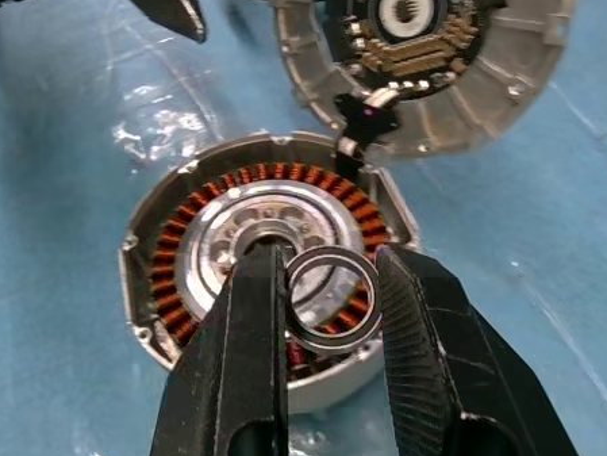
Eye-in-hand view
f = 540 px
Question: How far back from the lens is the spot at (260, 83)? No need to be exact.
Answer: 10 in

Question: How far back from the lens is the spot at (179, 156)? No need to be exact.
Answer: 9 in

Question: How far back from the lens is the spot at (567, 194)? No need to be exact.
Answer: 8 in

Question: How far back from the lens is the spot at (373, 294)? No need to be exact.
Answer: 4 in

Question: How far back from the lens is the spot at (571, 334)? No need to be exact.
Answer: 7 in

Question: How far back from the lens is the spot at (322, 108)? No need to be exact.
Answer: 7 in

